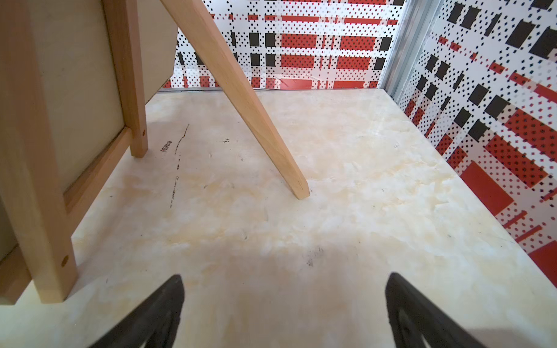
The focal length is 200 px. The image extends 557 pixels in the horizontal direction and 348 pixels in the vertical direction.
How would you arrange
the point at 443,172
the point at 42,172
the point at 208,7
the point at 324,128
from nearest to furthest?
the point at 42,172 < the point at 443,172 < the point at 324,128 < the point at 208,7

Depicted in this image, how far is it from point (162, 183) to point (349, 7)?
0.404 meters

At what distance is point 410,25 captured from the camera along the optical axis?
36.8 cm

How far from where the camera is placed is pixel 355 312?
15.8cm

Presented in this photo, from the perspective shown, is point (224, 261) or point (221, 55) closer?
point (221, 55)

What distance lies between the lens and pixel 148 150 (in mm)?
277

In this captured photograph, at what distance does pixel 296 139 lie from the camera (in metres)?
0.300

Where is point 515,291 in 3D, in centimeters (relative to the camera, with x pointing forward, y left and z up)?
(17.0, -19.9, -9.2)

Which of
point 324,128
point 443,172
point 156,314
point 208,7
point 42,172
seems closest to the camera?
point 156,314

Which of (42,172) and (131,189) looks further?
(131,189)

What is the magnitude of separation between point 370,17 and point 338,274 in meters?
0.412

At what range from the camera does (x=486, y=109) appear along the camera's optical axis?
0.267 metres

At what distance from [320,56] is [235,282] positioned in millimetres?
408

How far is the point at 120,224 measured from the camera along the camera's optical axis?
0.204 m

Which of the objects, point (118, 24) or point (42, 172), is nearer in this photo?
point (42, 172)

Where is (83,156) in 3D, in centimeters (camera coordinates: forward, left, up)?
(16.6, 15.7, 1.3)

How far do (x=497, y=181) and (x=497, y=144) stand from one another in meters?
0.044

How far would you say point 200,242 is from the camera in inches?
7.62

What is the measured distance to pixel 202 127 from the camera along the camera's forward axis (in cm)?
31.6

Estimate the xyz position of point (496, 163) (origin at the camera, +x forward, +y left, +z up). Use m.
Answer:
(0.256, -0.278, 0.013)

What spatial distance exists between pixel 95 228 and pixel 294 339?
20.6 centimetres

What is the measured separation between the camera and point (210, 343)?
14.5 centimetres

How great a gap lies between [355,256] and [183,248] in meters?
0.158
